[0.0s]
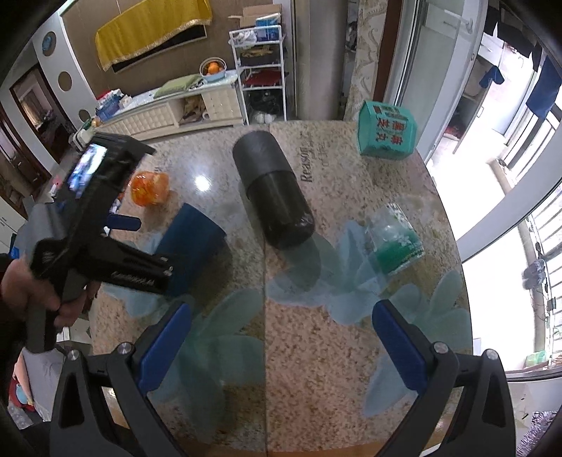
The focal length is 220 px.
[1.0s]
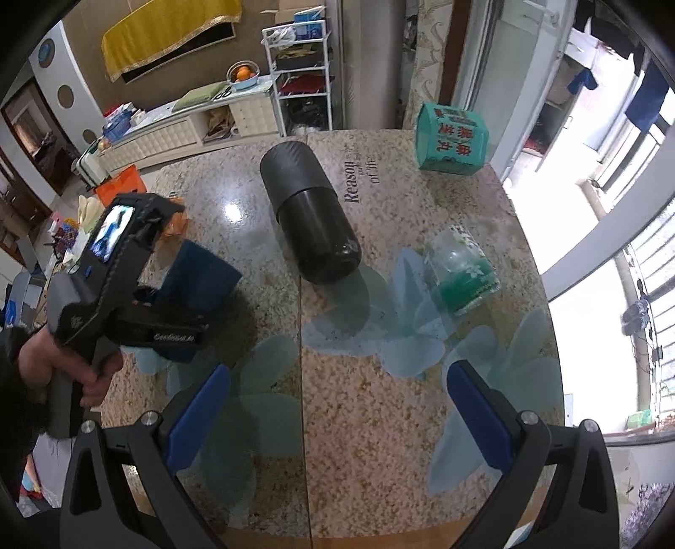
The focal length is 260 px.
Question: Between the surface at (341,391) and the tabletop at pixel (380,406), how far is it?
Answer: approx. 0.042 meters

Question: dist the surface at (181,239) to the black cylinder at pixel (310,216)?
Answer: approx. 0.222 meters

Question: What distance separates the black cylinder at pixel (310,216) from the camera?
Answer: approx. 0.247 meters

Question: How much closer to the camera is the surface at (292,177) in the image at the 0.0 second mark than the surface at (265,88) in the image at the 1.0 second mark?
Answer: 0.851 meters

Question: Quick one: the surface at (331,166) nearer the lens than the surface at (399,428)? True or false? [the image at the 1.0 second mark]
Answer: false

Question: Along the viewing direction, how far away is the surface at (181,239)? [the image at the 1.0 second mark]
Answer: approx. 0.328 meters

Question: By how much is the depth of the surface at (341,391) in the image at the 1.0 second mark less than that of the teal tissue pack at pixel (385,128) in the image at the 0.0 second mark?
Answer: 0.047 meters

